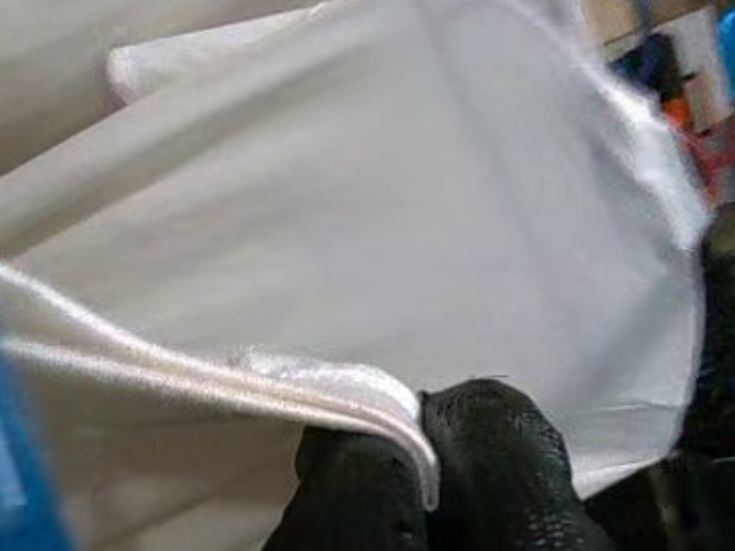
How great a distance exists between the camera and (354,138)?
51.8 centimetres

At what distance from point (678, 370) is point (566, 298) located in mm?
88

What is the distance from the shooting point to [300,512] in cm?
7.1

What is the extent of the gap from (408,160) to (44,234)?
289 mm

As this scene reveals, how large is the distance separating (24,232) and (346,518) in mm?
595

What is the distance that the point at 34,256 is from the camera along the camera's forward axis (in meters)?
0.615

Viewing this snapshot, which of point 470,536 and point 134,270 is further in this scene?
point 134,270

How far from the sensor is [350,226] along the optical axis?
21.08 inches

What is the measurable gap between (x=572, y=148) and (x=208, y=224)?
25.0cm

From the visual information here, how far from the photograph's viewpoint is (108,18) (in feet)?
1.892

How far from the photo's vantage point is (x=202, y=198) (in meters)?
0.559

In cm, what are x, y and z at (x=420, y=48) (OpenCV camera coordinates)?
(3.2, -13.6, 49.4)

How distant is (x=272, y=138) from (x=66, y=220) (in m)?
0.180

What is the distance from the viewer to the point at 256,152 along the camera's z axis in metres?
0.537

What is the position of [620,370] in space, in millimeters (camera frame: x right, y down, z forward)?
(166, 62, 525)

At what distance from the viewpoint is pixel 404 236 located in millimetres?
528

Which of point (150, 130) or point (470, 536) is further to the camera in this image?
point (150, 130)

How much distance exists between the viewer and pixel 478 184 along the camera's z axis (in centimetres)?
50.9

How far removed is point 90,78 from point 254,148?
5.94 inches

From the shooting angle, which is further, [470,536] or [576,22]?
[576,22]

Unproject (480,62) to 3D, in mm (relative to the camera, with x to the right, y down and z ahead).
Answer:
(67, -127, 489)
